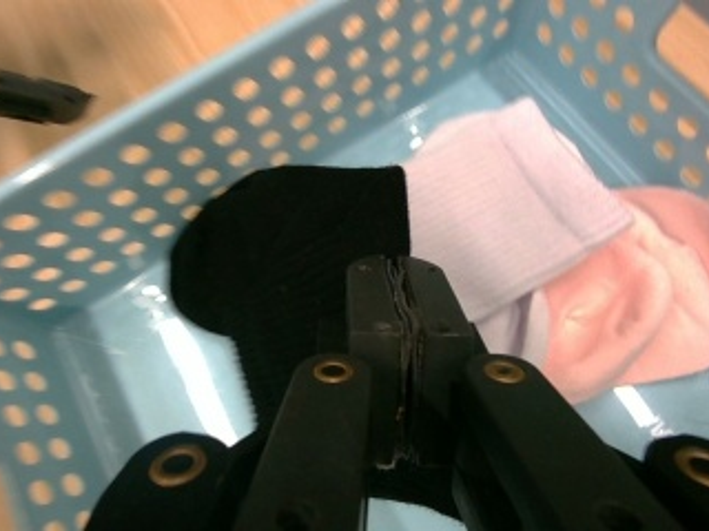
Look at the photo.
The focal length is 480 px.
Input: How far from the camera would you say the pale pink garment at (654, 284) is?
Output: approx. 18.1 cm
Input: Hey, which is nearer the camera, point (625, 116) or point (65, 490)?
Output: point (65, 490)
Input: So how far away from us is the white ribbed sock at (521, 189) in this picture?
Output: approx. 18.8 cm
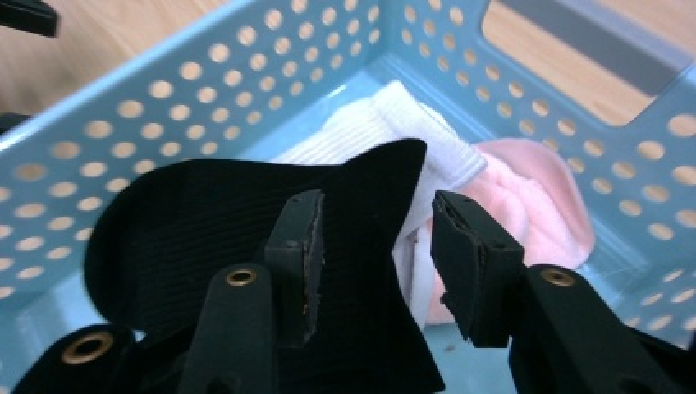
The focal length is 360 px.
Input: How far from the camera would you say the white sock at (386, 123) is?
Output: approx. 18.2 cm
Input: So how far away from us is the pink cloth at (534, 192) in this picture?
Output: approx. 17.4 cm
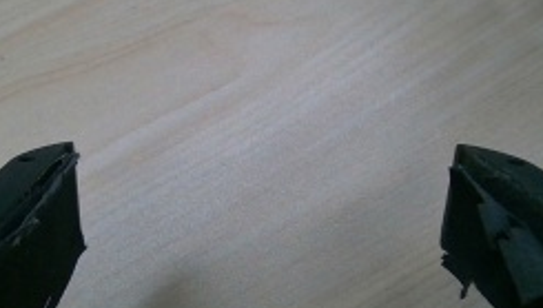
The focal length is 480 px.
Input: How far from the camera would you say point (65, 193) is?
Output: approx. 8.7 cm
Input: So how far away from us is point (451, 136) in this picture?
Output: approx. 13.5 cm
